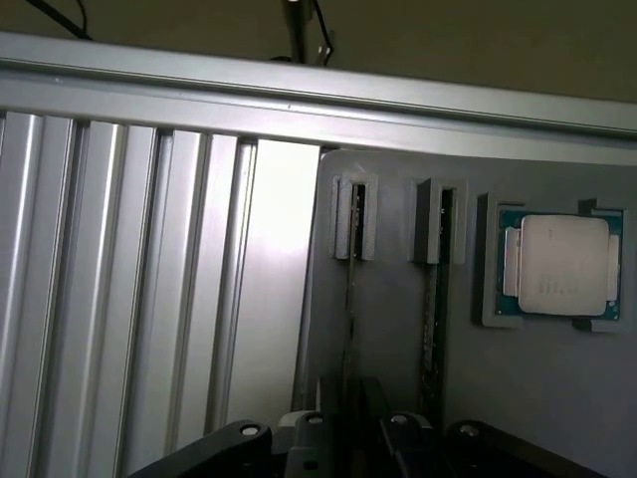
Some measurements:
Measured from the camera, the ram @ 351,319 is 18 centimeters away.
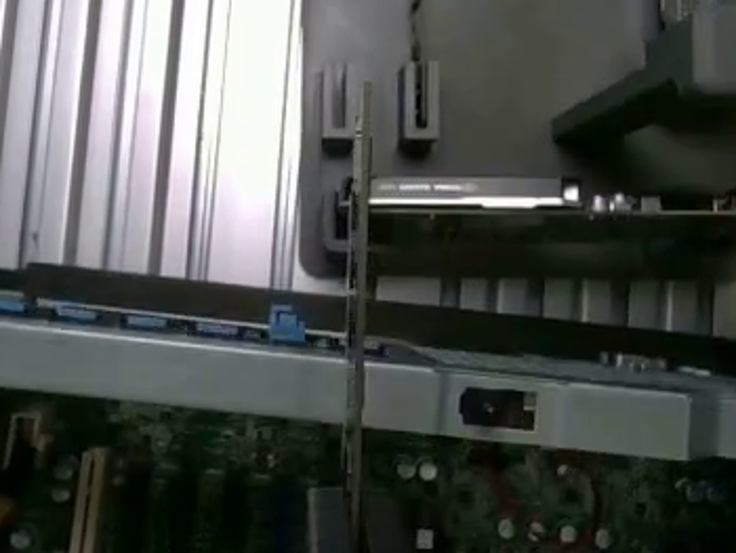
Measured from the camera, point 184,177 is 38 centimeters away.
